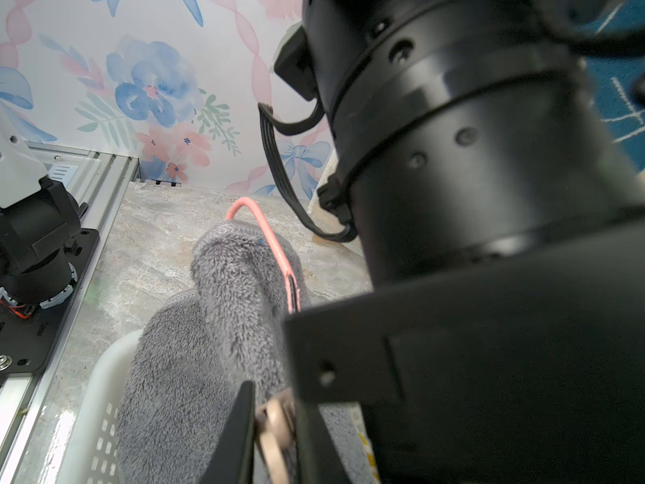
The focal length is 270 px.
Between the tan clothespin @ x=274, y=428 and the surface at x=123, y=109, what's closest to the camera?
That would be the tan clothespin @ x=274, y=428.
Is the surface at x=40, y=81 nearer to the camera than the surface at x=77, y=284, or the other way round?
The surface at x=77, y=284 is closest.
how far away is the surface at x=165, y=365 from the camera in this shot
Maybe 18.8cm.
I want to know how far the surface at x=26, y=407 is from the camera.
Roughly 22.0cm from the viewpoint.
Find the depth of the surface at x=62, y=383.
23.8cm.
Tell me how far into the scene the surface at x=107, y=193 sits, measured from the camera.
Estimated at 42.0cm.
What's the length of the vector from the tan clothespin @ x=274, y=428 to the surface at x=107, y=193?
I get 51.6cm.
